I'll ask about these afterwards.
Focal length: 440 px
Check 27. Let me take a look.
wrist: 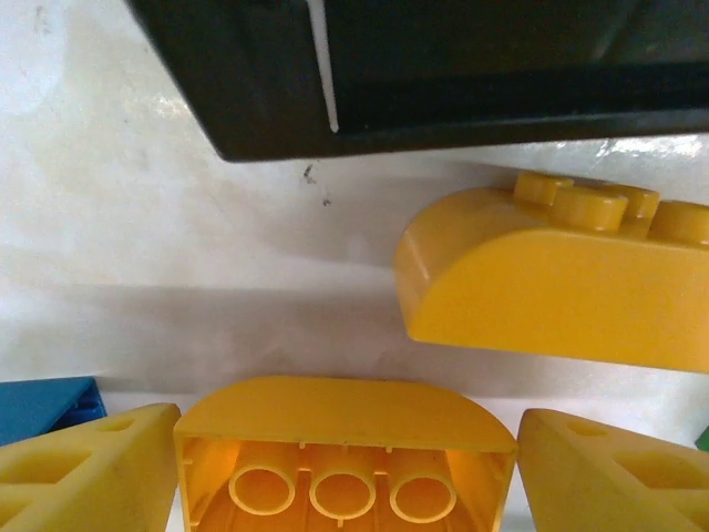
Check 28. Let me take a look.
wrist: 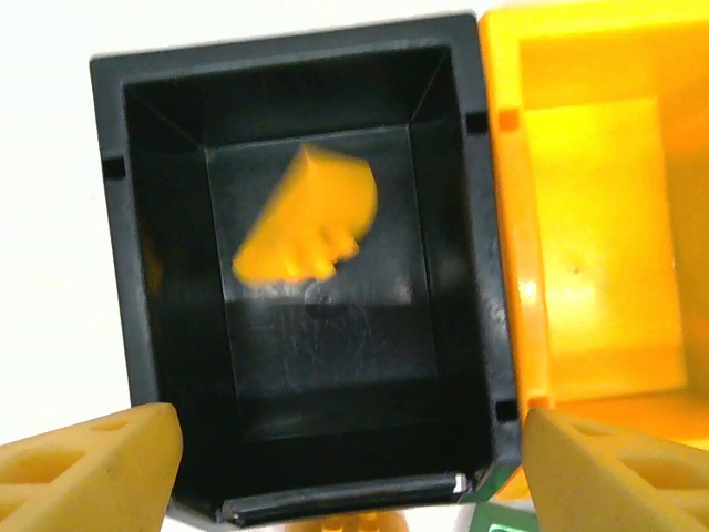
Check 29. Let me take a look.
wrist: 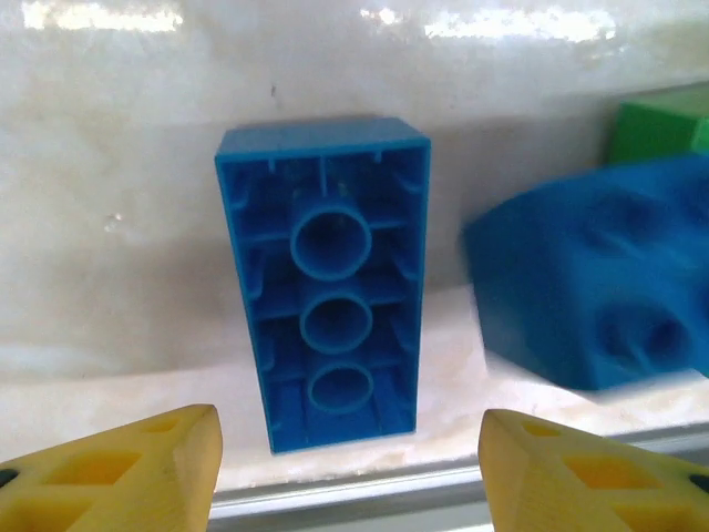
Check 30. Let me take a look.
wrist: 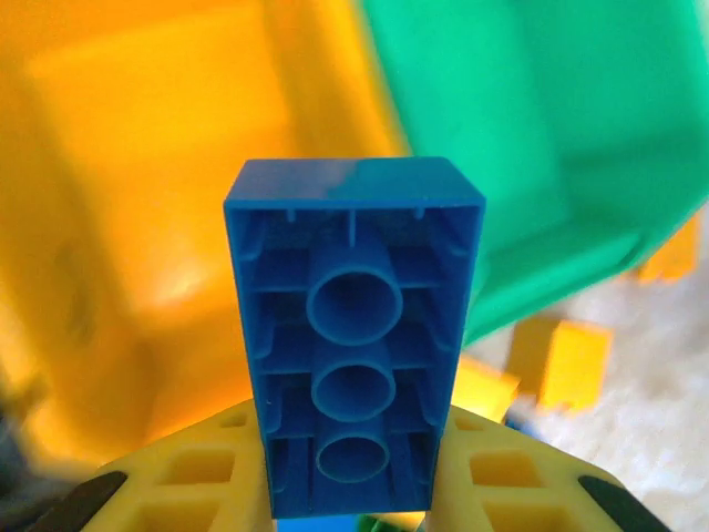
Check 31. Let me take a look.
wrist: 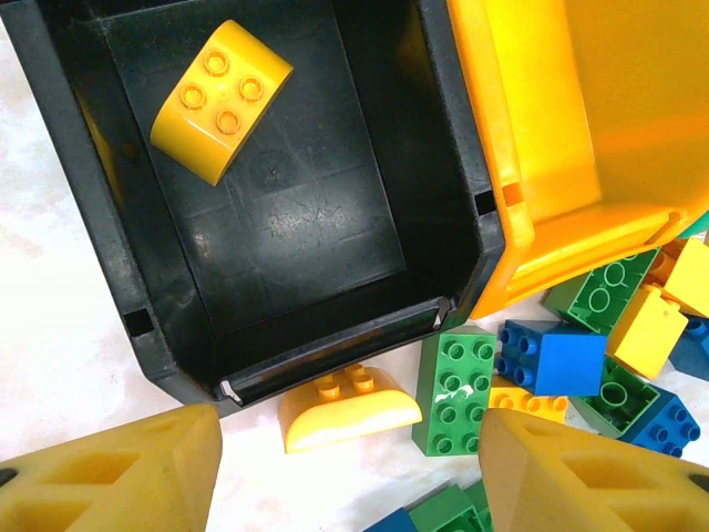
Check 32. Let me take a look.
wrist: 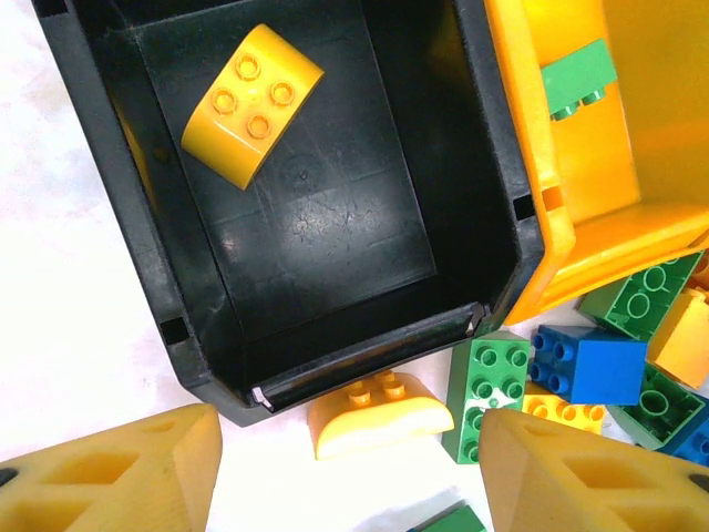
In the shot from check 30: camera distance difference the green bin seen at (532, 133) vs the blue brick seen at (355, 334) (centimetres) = 16
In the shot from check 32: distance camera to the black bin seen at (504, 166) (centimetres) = 14
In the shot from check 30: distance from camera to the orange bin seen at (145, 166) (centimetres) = 18
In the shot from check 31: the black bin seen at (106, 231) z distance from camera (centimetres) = 12
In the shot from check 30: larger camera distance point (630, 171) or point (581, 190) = point (581, 190)
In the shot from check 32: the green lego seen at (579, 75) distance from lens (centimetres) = 18
